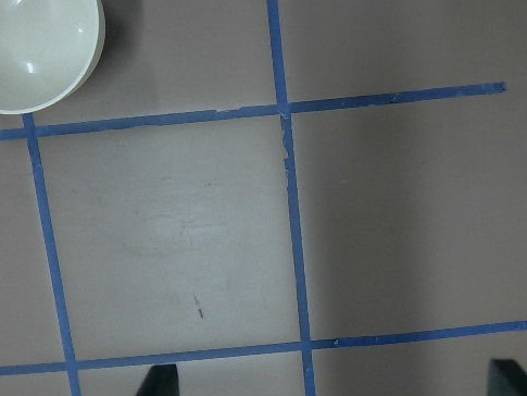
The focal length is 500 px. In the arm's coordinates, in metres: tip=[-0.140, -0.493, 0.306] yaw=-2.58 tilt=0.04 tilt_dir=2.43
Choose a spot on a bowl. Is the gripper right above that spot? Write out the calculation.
Bowl: at (21, 7)
Where the gripper would land: (302, 200)
Gap right in the picture ≈ -0.249 m
Gap up in the picture ≈ 0.180 m
Picture right, in the arm's axes = (cos(yaw), sin(yaw)) = (cos(-2.58), sin(-2.58)) = (-0.846, -0.533)
Picture up, in the arm's axes = (-sin(yaw), cos(yaw)) = (0.533, -0.846)
Move = gap right · picture right + gap up · picture up = -0.249 · (-0.846, -0.533) + 0.180 · (0.533, -0.846) = (0.307, -0.020) m
New position = tip + move = (-0.140, -0.493) + (0.307, -0.020) = (0.167, -0.513) m
Length of the move = √(0.307² + (-0.020)²) = 0.308 m
Lined up (within 0.02 m)? 0.308 ≥ 0.02, so no
